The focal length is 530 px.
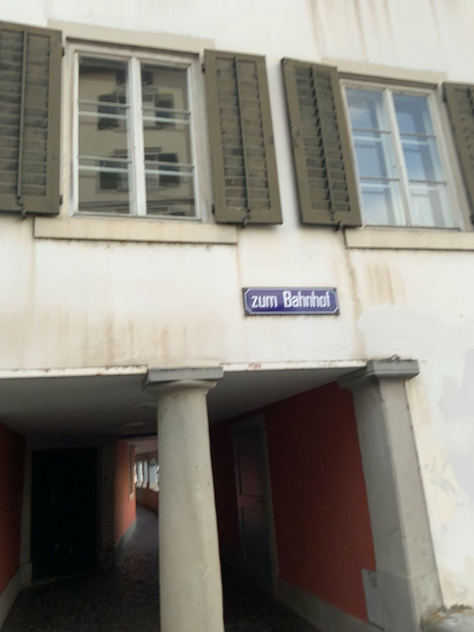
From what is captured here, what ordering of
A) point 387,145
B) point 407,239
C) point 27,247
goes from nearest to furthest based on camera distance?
point 27,247 → point 407,239 → point 387,145

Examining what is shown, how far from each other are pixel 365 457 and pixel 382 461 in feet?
0.61

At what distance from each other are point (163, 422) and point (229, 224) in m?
1.50

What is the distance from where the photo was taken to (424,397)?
400cm

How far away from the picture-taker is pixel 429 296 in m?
4.25

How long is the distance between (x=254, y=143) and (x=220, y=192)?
550 mm

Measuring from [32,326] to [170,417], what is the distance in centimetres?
107

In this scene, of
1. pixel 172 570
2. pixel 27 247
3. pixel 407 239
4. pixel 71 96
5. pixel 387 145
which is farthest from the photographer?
pixel 387 145

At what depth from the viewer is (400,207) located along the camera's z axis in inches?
179

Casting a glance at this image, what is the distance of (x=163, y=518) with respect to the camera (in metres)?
3.34

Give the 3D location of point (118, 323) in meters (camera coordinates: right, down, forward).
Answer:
(-0.80, 0.06, 3.52)

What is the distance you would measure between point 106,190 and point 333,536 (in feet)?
11.5

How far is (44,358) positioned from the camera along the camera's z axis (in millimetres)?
3324

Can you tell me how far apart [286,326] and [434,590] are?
6.73 ft

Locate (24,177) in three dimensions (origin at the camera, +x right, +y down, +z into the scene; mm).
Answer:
(-1452, -929, 3592)

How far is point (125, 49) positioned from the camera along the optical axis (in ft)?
13.7

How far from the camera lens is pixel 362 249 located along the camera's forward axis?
4199mm

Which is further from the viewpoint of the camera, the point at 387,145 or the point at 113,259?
the point at 387,145

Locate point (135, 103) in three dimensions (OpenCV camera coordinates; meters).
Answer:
(-0.79, -1.64, 4.10)

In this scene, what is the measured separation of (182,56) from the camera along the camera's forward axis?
429 centimetres

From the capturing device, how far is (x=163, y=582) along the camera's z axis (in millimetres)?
3209

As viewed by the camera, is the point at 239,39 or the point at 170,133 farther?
the point at 239,39

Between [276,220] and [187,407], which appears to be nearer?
[187,407]
